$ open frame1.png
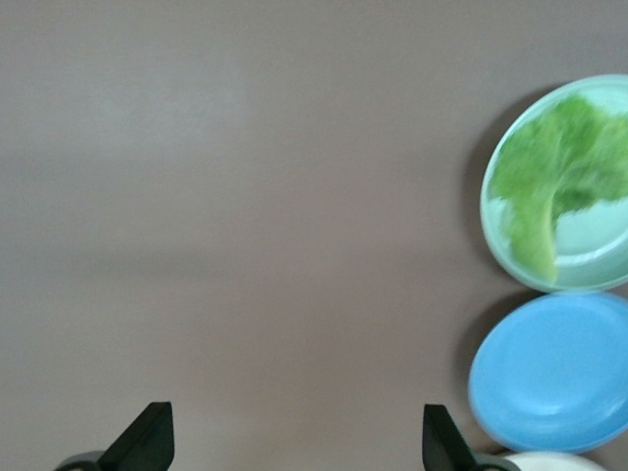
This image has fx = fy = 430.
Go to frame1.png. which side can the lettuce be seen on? Right
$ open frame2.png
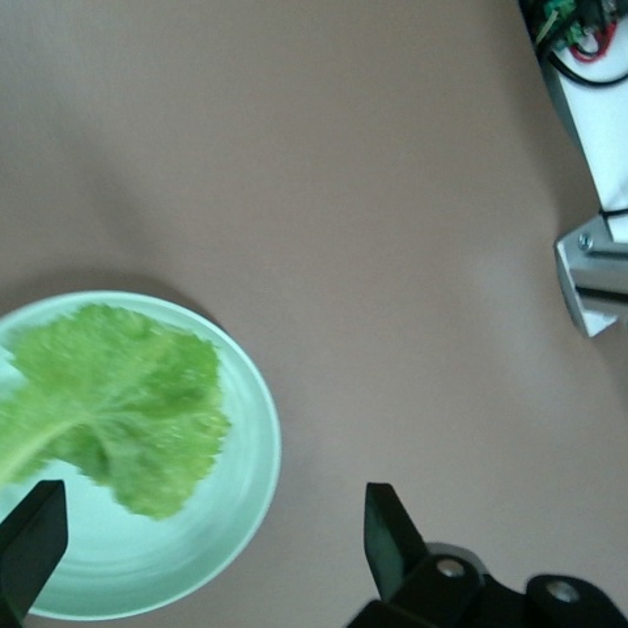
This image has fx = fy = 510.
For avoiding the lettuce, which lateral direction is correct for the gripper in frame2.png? Right
